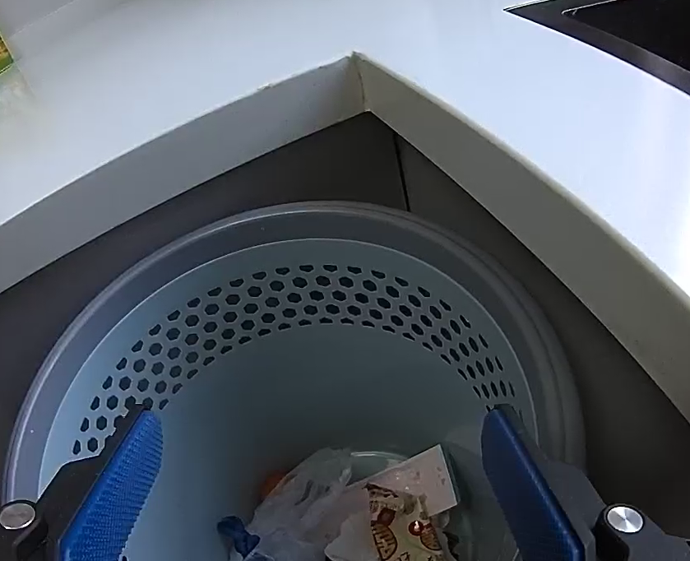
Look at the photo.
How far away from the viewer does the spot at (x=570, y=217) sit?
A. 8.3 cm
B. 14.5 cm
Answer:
B
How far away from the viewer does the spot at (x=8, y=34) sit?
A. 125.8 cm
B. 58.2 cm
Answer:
B
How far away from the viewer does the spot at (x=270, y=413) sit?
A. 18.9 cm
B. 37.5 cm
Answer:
B
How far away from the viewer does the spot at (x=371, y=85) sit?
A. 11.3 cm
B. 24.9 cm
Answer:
B
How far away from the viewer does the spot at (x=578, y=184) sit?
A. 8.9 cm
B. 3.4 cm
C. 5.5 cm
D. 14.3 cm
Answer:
D
